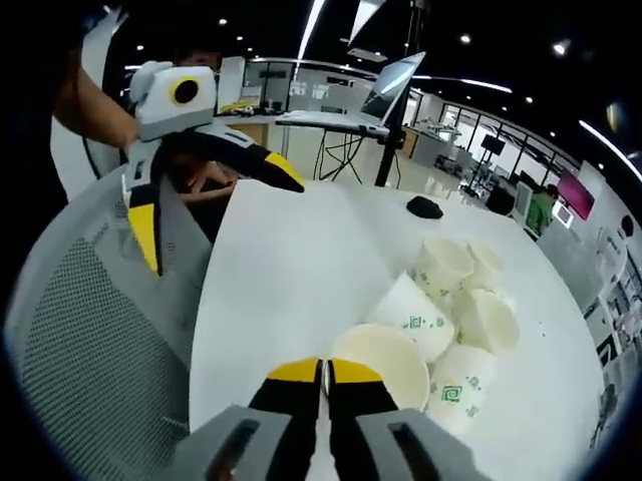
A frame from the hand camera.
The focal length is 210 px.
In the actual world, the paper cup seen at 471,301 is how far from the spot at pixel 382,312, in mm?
100
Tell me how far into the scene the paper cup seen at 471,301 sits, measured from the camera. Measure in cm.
17.6
